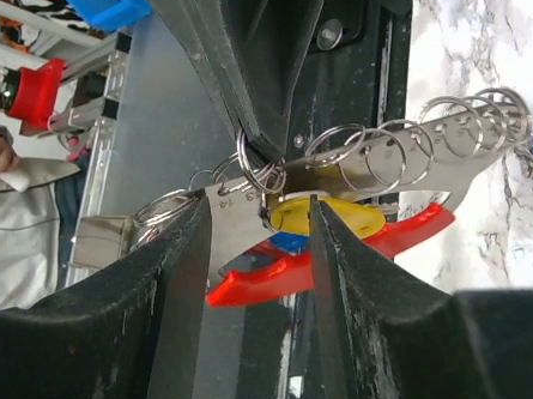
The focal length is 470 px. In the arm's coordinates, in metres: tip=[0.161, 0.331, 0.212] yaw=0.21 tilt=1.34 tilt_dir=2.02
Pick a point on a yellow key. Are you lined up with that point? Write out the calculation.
Yellow key: at (363, 219)
Where the gripper would land, going straight down: (284, 214)
Offset right in the image ≈ 0.011 m
Offset up in the image ≈ 0.001 m
Image right, in the arm's axes = (cos(yaw), sin(yaw)) = (cos(0.21), sin(0.21)) = (0.978, 0.208)
Image up, in the arm's axes = (-sin(yaw), cos(yaw)) = (-0.208, 0.978)
Move = offset right × image right + offset up × image up = 0.011 × (0.978, 0.208) + 0.001 × (-0.208, 0.978) = (0.011, 0.003) m
New position = tip + move = (0.161, 0.331) + (0.011, 0.003) = (0.172, 0.334) m
Distance to move = √(0.011² + 0.003²) = 0.011 m
Lined up (within 0.02 m)? 0.011 < 0.02, so yes
